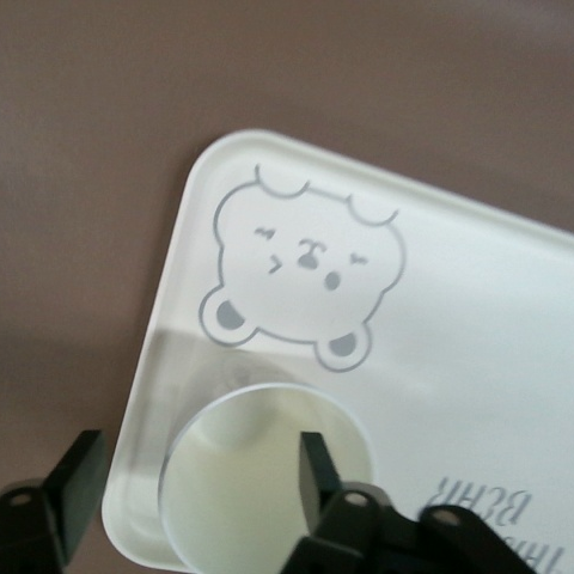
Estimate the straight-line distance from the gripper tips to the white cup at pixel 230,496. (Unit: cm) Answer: Approximately 4.7cm.
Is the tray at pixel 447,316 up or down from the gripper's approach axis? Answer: It's up in the gripper's frame.
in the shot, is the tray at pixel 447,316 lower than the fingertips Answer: No.
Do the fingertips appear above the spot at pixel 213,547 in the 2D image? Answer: Yes.
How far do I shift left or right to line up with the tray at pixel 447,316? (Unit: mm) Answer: Around 127mm right.
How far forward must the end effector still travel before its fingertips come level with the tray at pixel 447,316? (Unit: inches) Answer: 3.5in from the fingertips.
